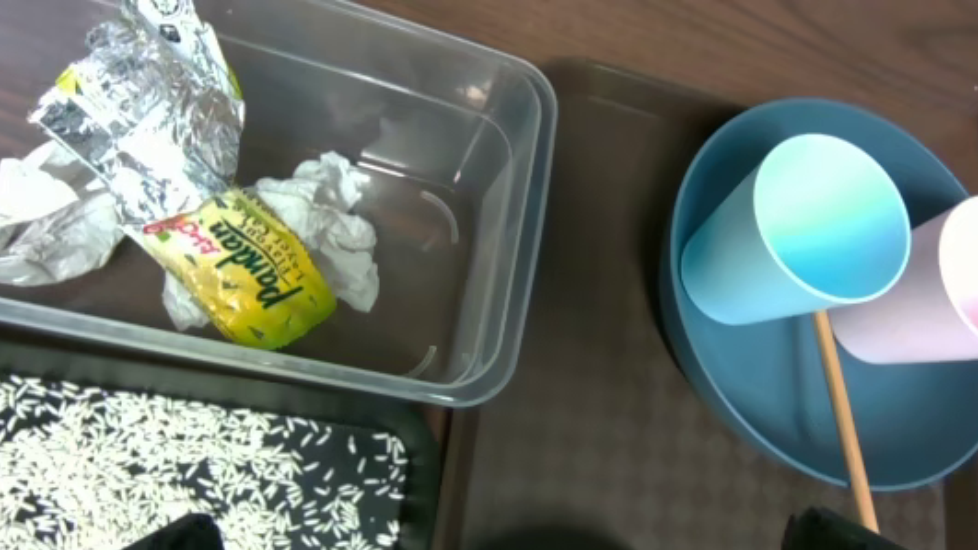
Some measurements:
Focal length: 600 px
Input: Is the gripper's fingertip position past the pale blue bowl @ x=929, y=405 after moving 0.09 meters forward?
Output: No
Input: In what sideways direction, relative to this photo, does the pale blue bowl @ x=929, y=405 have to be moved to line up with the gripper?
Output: Left
